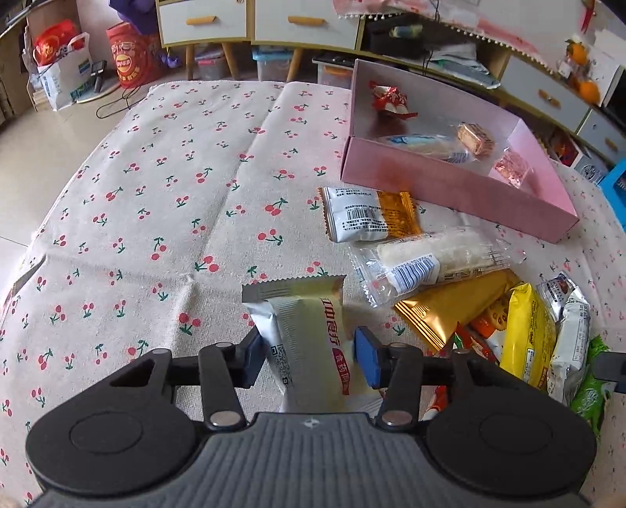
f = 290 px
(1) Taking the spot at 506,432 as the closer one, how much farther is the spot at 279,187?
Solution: 18.0 centimetres.
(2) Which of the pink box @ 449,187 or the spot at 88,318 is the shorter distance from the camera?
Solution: The spot at 88,318.
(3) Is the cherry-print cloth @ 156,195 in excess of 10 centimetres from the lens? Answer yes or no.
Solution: Yes.
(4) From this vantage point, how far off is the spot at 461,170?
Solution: 19.6 centimetres.
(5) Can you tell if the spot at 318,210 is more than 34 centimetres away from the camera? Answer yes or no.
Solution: No.
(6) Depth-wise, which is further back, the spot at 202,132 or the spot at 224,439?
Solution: The spot at 202,132.
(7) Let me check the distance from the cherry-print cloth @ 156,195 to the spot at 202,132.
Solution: 9.4 centimetres.
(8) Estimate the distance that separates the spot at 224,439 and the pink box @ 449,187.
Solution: 23.2 centimetres.
